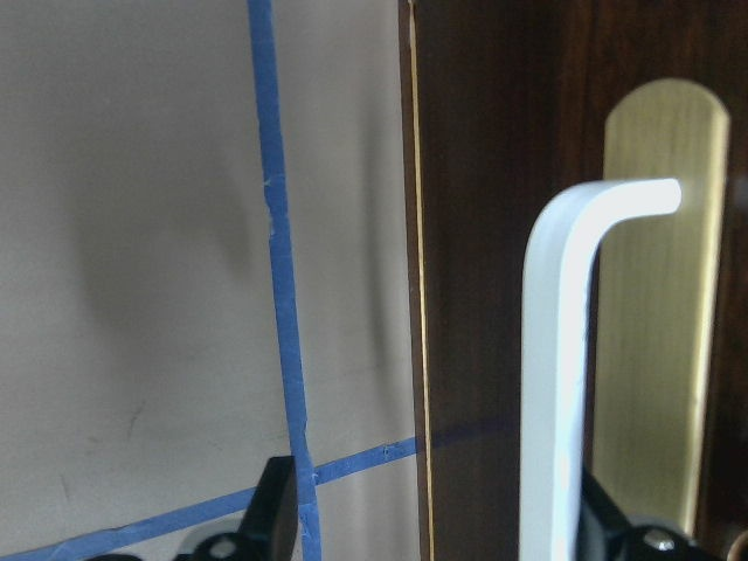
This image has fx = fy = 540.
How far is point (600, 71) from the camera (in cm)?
14.3
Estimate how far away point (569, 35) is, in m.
0.151
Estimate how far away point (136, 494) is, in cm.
23.7
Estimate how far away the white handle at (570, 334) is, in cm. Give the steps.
Actual span ≈ 8.1 cm
Endpoints: (520, 504), (616, 181)
Span in pixels = √((616 − 520)² + (504 − 181)²) = 337 px
Depth = focal length × actual span ÷ span in pixels = 540 × 8.1 ÷ 337 = 13.0 cm
